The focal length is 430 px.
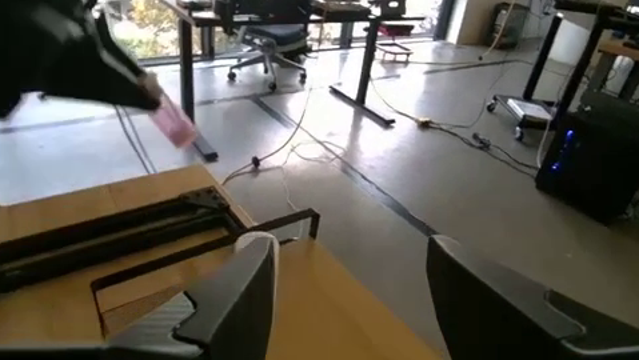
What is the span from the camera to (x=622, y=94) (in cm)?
269.2

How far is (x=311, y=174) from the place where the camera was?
2.38 m

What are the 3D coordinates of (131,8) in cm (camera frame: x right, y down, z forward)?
(-141.4, -128.8, 320.2)

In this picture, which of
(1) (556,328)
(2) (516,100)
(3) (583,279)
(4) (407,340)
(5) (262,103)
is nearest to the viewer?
(1) (556,328)

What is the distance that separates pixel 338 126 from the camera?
292.5 centimetres

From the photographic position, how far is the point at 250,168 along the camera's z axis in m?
2.34

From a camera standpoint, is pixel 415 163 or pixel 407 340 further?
pixel 415 163

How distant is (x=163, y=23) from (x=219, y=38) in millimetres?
441

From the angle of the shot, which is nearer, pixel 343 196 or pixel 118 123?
pixel 343 196

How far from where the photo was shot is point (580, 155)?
2.35 m

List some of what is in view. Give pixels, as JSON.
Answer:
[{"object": "pink bottle", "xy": [176, 127]}]

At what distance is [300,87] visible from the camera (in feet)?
11.19

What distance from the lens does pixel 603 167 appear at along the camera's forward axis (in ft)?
7.46

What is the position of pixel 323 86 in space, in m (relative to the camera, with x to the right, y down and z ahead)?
(0.032, -0.763, 3.497)

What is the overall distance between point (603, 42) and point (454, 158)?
106.4 centimetres

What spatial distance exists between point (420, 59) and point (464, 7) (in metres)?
0.99

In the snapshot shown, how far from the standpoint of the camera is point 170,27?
3403 mm

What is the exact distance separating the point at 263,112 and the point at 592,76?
2.11 m
